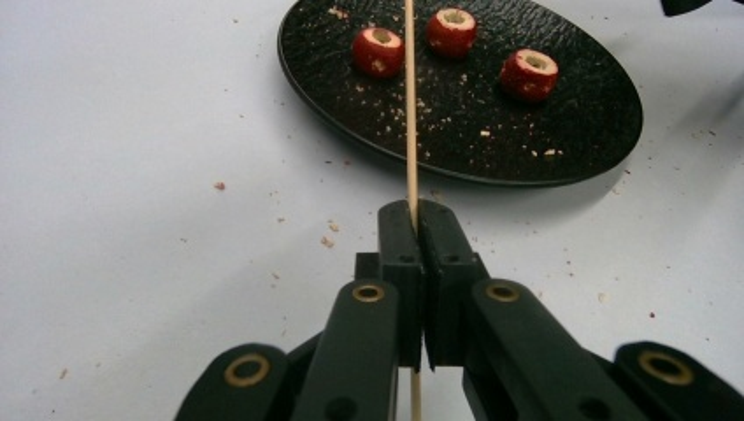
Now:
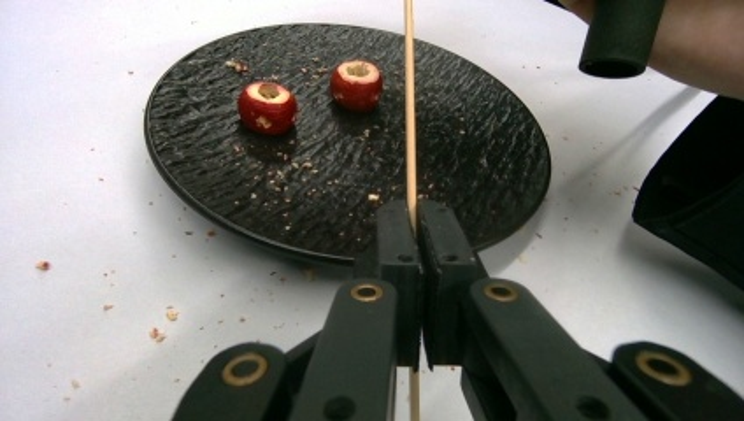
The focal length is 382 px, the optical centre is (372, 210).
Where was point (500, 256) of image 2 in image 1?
[597, 188]
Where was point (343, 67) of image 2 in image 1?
[440, 14]
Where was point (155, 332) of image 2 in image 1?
[324, 239]
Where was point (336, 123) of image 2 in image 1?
[434, 68]
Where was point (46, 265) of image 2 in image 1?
[222, 185]
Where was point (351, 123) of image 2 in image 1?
[448, 68]
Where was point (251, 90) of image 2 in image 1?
[367, 34]
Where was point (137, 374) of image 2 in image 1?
[320, 270]
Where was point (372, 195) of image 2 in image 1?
[483, 132]
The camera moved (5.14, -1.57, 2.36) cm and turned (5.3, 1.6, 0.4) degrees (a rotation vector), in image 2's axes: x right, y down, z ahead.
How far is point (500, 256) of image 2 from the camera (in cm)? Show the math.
Match in image 1: (597, 188)
Lens distortion: small
Corrected for the turn = (597, 188) rotated by (-5.3, -1.6, -0.4) degrees = (583, 222)
Parallax in x = 583 - 500 = 83 px
Pixels from centre = 583 - 372 = 211 px
Depth = (focal length * move right - pixels from centre * move ahead) / parallax = (382 * 5.14 - 211 * 2.36) / 83 = (1963.48 - 497.96) / 83 = 1465.52 / 83 = 17.7 cm
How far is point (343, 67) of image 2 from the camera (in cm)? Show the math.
Match in image 1: (440, 14)
Lens distortion: small
Corrected for the turn = (440, 14) rotated by (-5.3, -1.6, -0.4) degrees = (425, 57)
Parallax in x = 425 - 343 = 82 px
Pixels from centre = 425 - 372 = 53 px
Depth = (focal length * move right - pixels from centre * move ahead) / parallax = (382 * 5.14 - 53 * 2.36) / 82 = (1963.48 - 125.08) / 82 = 1838.4 / 82 = 22.4 cm
